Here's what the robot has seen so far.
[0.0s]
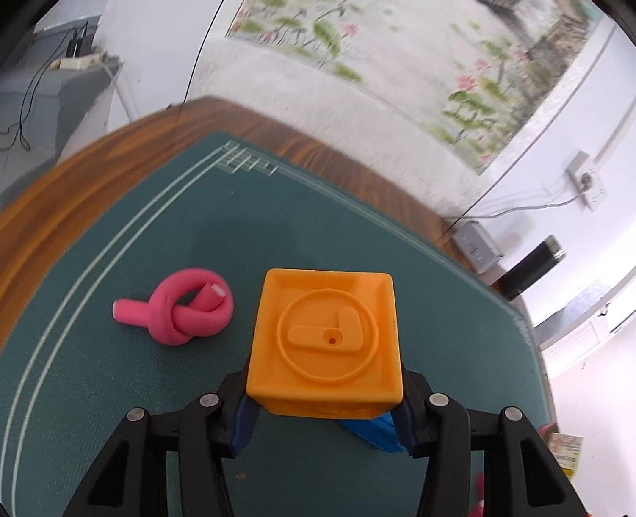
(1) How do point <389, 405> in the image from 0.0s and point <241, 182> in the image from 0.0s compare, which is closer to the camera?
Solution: point <389, 405> in the image from 0.0s
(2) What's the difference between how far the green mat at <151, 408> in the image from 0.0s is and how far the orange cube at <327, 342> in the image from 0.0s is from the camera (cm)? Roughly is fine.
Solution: 2 centimeters
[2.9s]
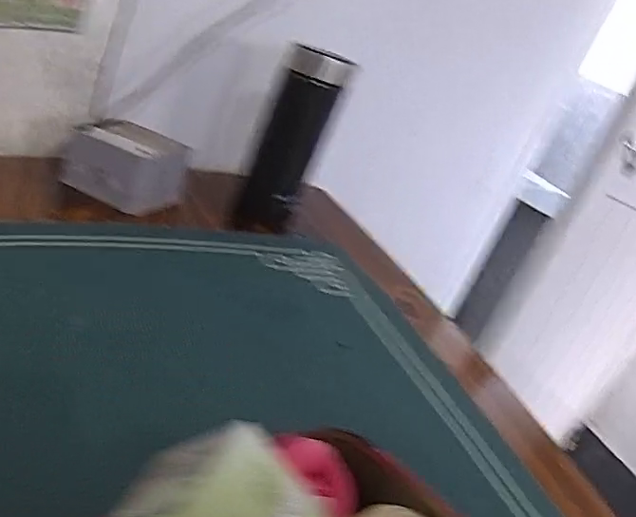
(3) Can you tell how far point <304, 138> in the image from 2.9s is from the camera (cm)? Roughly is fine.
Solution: 59 centimeters
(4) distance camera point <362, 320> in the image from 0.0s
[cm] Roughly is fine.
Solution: 9 centimeters
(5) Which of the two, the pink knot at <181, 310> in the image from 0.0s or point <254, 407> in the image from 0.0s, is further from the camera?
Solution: the pink knot at <181, 310> in the image from 0.0s
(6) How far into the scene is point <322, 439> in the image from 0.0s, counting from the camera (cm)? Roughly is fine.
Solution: 14 centimeters
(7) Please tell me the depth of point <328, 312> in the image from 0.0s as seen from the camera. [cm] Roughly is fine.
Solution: 9 centimeters
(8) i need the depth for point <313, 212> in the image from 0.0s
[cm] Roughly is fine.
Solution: 31 centimeters
